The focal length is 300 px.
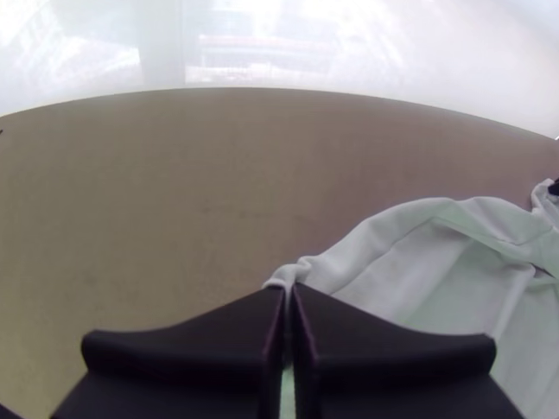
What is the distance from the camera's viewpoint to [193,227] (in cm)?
22.2

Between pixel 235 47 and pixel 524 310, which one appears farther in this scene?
pixel 235 47

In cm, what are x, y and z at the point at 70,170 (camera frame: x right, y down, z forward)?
(-19.1, -3.6, 22.2)

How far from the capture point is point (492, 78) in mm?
393

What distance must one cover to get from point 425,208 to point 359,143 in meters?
0.099

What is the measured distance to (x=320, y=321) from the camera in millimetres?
63

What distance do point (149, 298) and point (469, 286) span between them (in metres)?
0.274

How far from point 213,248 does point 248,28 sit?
276mm

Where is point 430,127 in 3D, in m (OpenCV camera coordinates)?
(0.183, -0.101, 0.320)

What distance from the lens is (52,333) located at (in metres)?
0.165

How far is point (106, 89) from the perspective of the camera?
324mm

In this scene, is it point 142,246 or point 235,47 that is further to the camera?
point 235,47

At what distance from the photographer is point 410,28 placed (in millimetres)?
340

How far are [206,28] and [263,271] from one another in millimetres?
300

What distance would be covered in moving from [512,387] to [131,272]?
37.5cm

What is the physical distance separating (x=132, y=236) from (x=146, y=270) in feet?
0.098

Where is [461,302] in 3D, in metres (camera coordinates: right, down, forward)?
(0.165, 0.084, 0.224)

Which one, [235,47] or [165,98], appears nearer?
[165,98]

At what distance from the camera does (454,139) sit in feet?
1.053

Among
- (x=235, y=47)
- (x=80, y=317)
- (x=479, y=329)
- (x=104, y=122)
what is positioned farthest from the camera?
(x=235, y=47)

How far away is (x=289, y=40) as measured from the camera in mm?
337

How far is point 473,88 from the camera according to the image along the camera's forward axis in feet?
1.330

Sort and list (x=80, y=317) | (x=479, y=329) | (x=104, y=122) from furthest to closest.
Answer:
(x=104, y=122) > (x=479, y=329) > (x=80, y=317)
